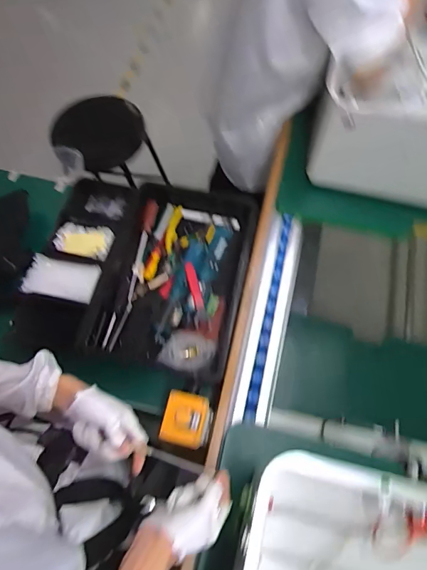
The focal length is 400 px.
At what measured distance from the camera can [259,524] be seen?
43.4cm

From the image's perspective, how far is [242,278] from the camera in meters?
0.88

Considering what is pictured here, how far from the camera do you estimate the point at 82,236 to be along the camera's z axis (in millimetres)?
926

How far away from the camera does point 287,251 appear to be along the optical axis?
885 millimetres

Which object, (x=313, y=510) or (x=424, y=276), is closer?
(x=313, y=510)

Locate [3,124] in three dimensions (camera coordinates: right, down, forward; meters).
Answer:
(-1.197, -0.917, 2.271)

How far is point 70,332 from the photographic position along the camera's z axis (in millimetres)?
826

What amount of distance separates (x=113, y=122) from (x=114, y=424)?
1150 millimetres

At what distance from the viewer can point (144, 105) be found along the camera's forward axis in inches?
79.84

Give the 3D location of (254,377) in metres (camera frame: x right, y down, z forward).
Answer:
(0.079, 0.177, 0.763)

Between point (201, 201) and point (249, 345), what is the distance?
0.38 meters

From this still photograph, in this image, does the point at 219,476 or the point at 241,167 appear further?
the point at 241,167

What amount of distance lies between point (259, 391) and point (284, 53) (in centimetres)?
70.0

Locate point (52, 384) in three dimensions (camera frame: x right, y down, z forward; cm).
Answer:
(-22.1, 13.6, 54.6)

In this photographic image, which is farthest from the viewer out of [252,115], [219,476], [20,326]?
[252,115]

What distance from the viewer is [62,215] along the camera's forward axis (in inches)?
37.68

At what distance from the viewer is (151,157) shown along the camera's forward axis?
1346 millimetres

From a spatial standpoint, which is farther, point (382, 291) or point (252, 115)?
point (382, 291)

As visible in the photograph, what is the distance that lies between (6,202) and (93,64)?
162.2cm

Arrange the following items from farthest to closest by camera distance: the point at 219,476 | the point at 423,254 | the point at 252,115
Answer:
the point at 423,254 > the point at 252,115 > the point at 219,476

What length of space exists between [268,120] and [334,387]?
743mm

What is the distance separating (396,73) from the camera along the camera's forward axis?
3.166 ft

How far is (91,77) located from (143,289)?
1.79 m
